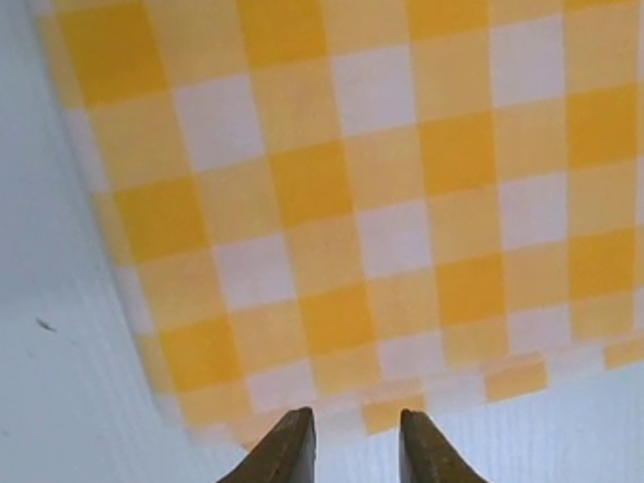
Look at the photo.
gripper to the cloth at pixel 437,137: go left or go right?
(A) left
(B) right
B
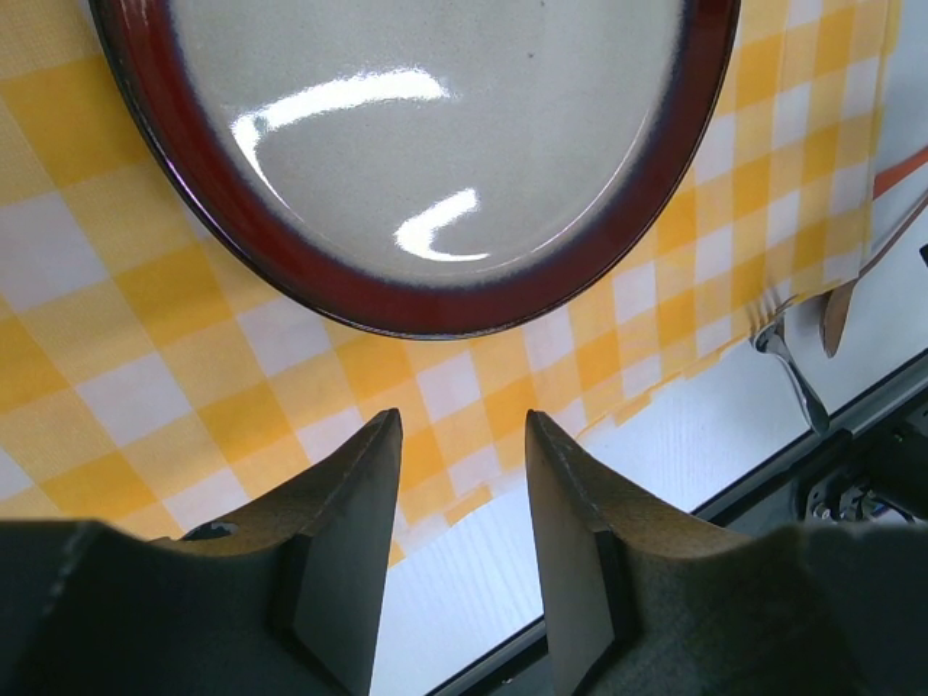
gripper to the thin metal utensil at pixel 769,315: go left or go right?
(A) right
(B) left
A
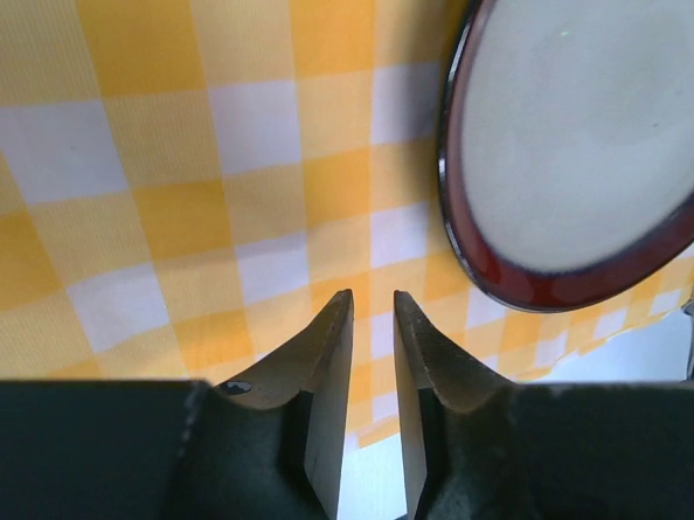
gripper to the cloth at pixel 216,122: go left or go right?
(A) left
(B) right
A
